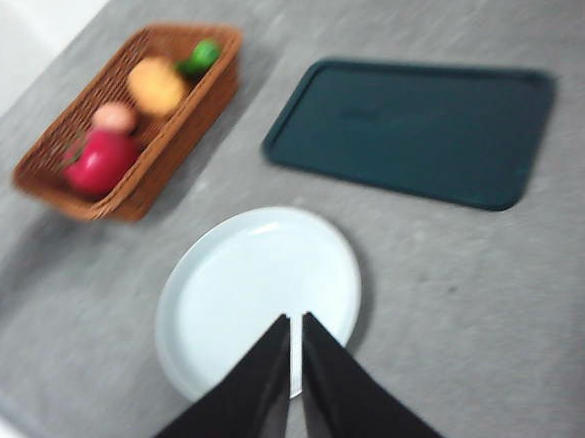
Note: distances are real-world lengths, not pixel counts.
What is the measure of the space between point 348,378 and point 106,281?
452 mm

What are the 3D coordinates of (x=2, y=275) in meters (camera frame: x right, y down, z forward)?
(-0.347, 0.067, 0.549)

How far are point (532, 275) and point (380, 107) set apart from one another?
0.229 metres

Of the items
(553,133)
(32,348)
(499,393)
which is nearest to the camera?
(499,393)

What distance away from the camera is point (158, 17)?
2.541ft

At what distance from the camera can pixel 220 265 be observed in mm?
439

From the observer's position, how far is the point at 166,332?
40.7cm

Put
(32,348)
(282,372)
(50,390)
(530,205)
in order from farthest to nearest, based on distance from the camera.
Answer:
(32,348)
(50,390)
(530,205)
(282,372)

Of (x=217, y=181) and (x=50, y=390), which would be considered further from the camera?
(x=217, y=181)

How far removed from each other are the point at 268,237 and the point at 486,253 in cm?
19.3

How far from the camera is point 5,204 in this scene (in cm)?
62.8

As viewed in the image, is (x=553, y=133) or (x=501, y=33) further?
(x=501, y=33)

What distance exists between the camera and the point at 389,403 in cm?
7.8

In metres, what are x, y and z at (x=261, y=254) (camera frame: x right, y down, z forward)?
(-0.030, 0.034, 0.431)

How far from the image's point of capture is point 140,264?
0.482m

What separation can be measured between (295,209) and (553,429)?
10.11 inches

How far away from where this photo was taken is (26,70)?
2.611ft

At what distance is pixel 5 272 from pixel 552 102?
0.618m

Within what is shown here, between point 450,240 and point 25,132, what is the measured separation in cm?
65.9

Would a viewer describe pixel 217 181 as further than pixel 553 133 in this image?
Yes

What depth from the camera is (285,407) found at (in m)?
0.107

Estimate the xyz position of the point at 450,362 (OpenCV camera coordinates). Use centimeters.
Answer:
(11.4, 10.4, 32.9)

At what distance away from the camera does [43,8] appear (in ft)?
2.613
